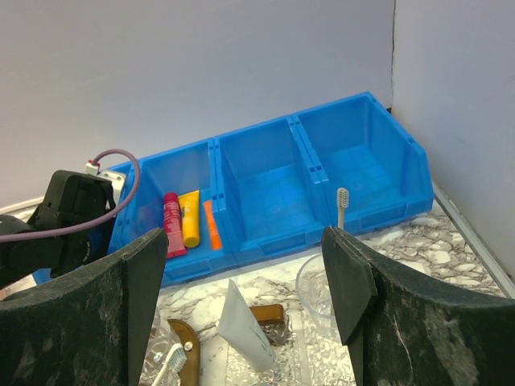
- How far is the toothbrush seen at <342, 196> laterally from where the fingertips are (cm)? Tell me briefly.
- Roughly 10.2 centimeters to the right.
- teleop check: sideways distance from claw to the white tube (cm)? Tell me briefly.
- From here, 1.2 centimeters to the left.
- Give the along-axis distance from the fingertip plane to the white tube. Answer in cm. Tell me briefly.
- 1.0 centimeters in the pointing direction.
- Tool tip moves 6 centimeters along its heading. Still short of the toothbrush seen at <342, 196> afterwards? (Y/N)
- Y
